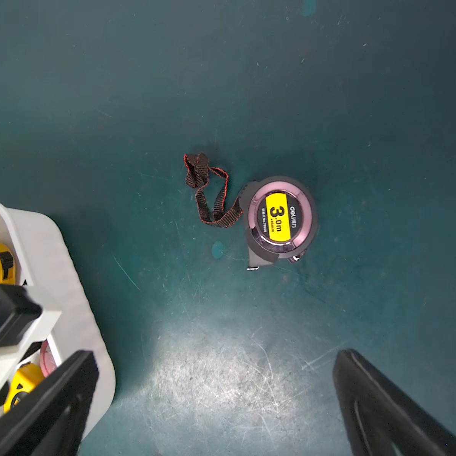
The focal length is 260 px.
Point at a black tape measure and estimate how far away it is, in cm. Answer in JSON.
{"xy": [276, 203], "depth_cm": 19.8}
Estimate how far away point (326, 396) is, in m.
0.213
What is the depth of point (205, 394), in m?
0.243
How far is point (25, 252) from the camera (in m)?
0.231
